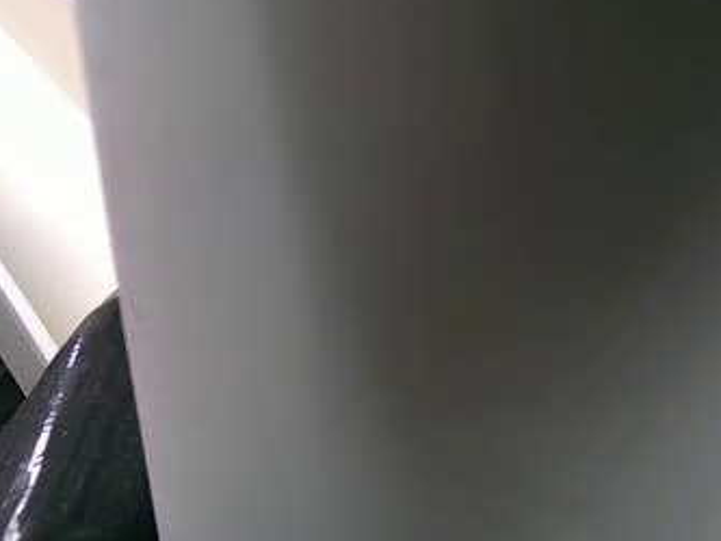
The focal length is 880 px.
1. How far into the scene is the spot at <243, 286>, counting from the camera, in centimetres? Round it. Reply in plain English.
The camera is separated from the spot at <243, 286> by 6 cm.
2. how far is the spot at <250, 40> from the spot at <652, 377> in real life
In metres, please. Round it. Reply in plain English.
Measured in 3D, the distance from the spot at <652, 377> to the spot at <250, 40> is 0.03 m.
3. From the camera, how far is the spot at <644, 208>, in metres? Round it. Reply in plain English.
Looking through the camera, the spot at <644, 208> is about 0.05 m away.
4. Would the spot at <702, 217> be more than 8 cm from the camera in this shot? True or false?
false
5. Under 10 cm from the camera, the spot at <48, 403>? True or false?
true
